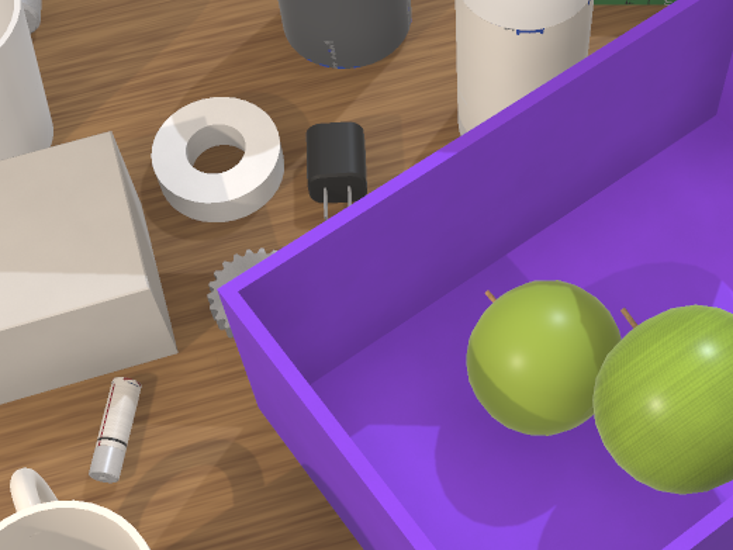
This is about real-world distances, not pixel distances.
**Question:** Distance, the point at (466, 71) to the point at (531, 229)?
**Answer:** 8.8 cm

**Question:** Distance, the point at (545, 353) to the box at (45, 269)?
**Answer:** 23.4 cm

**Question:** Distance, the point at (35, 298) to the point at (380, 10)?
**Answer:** 24.2 cm

